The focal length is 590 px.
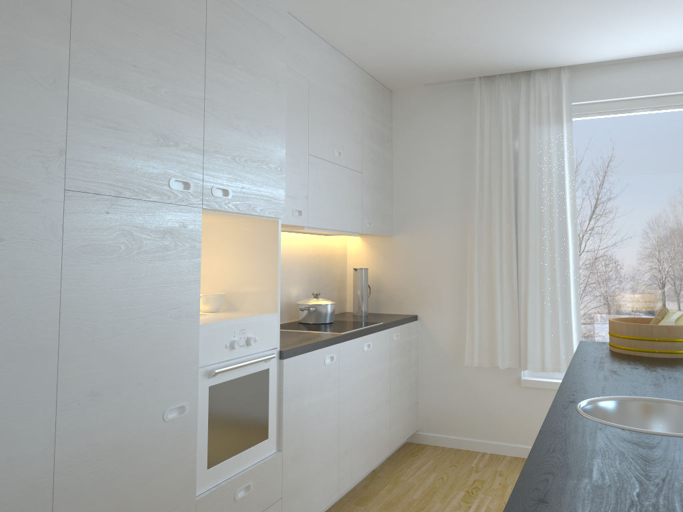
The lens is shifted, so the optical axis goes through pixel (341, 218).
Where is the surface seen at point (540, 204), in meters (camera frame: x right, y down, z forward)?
(1.38, -0.10, 4.09)

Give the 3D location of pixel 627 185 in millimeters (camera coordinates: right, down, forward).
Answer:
(1952, -230, 4022)

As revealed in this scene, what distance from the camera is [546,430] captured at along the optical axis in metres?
1.42

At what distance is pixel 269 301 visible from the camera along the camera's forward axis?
2.70 metres

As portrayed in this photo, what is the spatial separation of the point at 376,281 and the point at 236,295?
79.7 inches

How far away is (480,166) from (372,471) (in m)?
2.23

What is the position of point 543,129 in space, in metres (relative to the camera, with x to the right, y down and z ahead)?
(1.41, -0.63, 4.11)

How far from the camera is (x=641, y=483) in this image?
1.08 meters

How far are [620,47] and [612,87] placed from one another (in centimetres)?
38

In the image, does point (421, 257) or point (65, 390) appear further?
point (421, 257)

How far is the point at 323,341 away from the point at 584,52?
249 cm

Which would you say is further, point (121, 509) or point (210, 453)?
point (210, 453)

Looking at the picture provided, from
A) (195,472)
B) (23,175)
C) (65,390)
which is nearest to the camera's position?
(23,175)

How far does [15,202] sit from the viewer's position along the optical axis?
1495 millimetres

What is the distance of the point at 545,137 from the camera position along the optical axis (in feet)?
13.5

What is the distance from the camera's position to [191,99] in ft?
7.01

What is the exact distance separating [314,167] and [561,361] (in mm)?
2100

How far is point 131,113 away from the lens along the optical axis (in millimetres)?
1865

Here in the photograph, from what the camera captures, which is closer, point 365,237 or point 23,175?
point 23,175

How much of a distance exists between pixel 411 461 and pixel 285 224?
2.00 m

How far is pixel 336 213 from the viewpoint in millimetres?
3695

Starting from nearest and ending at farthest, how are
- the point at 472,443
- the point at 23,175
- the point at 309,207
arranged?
the point at 23,175
the point at 309,207
the point at 472,443

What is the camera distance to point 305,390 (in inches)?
112
